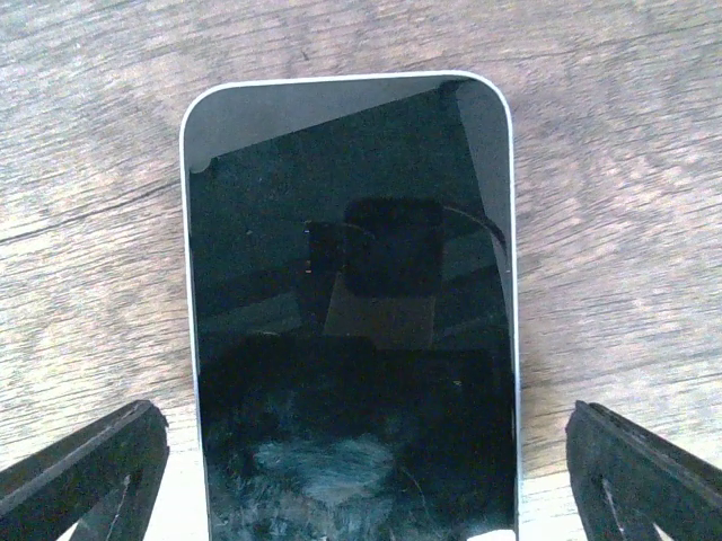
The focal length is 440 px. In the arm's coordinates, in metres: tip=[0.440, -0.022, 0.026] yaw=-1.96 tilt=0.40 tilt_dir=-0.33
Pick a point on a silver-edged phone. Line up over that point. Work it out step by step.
Silver-edged phone: at (350, 338)
Where the gripper would land: (366, 424)
Error right in the picture ≈ -0.004 m
Error up in the picture ≈ 0.019 m
Picture right, in the arm's axes = (cos(yaw), sin(yaw)) = (cos(-1.96), sin(-1.96)) = (-0.379, -0.925)
Picture up, in the arm's axes = (-sin(yaw), cos(yaw)) = (0.925, -0.379)
Move = error right × picture right + error up × picture up = -0.004 × (-0.379, -0.925) + 0.019 × (0.925, -0.379) = (0.019, -0.004) m
New position = tip + move = (0.440, -0.022) + (0.019, -0.004) = (0.459, -0.026) m
Length of the move = √(0.019² + (-0.004)²) = 0.019 m
Lined up before the move (within 0.02 m)? 0.019 < 0.02, so yes
